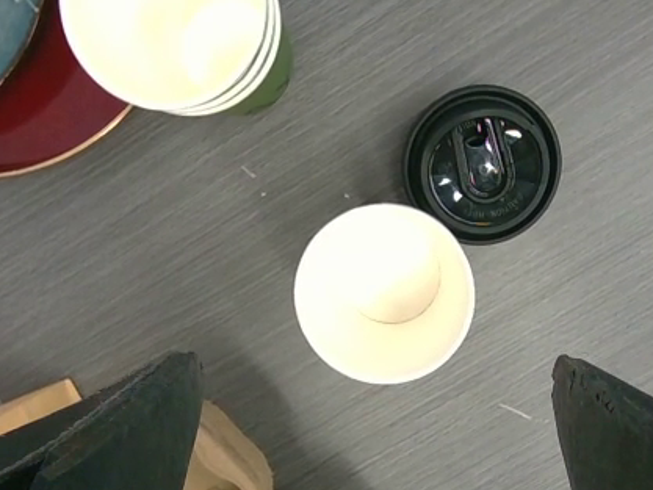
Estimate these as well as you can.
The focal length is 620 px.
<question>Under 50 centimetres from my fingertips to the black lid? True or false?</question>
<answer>true</answer>
